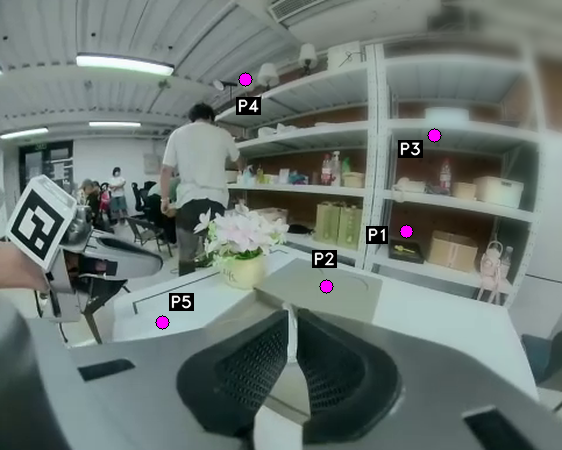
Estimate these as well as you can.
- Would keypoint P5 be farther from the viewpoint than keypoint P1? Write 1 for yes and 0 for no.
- 0
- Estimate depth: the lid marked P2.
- 35 cm
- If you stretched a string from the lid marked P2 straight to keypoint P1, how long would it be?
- 145 cm
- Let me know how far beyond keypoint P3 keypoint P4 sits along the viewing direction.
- 163 cm
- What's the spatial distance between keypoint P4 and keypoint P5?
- 339 cm
